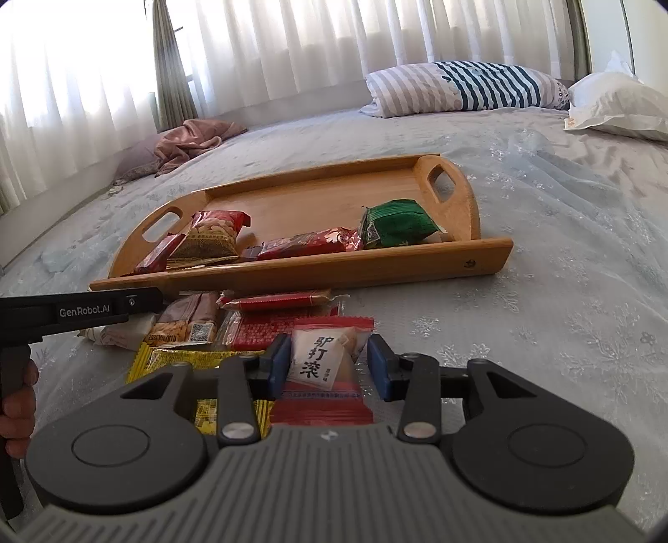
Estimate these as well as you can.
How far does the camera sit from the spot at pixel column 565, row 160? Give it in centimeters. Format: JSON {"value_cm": 29.4}
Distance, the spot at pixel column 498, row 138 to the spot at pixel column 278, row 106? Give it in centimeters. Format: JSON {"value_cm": 143.0}
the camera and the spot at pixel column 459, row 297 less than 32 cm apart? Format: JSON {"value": true}
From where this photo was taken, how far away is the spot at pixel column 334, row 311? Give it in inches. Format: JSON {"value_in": 7.5}
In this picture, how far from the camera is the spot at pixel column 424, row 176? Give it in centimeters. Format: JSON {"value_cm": 33.7}
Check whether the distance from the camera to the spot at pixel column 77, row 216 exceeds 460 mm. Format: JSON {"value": true}
